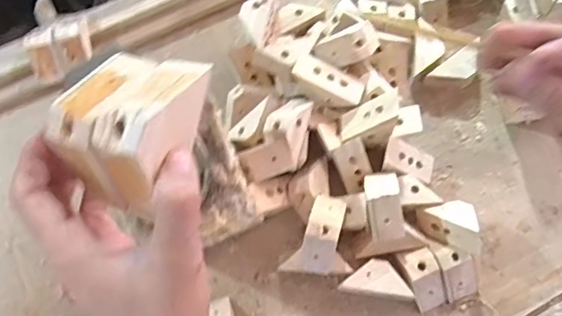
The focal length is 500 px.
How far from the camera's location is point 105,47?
68.8cm

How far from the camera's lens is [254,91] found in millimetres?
611

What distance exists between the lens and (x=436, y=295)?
55.3 centimetres

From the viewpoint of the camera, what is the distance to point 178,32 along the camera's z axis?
707 mm

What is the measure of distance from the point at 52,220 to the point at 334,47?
40.8cm

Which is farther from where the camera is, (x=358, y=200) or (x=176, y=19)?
(x=176, y=19)

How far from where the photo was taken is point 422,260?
0.547 metres

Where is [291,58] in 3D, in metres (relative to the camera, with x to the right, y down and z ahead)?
(0.013, -0.119, 0.601)

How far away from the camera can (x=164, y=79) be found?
26.1 centimetres

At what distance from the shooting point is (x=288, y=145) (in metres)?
0.565

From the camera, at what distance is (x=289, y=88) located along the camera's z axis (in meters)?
0.614

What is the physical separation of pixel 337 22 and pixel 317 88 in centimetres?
10.7

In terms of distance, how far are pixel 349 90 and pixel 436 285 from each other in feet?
0.803

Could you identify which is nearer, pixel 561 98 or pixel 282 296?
pixel 561 98

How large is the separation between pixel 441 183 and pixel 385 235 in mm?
124

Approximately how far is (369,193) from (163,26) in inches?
15.06

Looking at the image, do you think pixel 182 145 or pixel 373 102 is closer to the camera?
pixel 182 145

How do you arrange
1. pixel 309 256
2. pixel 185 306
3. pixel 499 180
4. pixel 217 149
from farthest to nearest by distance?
pixel 499 180, pixel 309 256, pixel 217 149, pixel 185 306

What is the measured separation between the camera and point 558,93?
0.814ft

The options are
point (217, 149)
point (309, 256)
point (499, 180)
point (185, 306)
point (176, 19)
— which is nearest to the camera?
point (185, 306)

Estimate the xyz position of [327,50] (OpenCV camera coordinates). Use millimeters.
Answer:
(55, -126, 590)

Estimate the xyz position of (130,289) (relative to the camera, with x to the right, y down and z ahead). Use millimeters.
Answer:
(-73, 64, 242)

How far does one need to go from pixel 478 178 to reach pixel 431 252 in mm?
128
